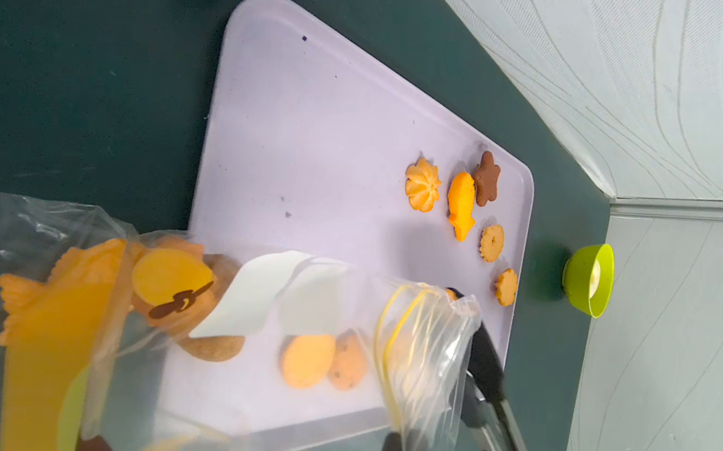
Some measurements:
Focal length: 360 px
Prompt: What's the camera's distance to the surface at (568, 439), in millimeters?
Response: It's 630 millimeters away.

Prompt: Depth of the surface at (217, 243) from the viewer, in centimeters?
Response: Looks like 22 centimeters.

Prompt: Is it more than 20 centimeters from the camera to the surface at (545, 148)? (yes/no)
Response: Yes

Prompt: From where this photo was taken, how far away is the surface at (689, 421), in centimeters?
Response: Somewhere near 55 centimeters.

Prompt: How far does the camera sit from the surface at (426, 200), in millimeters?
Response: The camera is 323 millimeters from the surface at (426, 200).

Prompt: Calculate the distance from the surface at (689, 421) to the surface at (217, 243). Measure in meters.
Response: Approximately 0.79 meters.

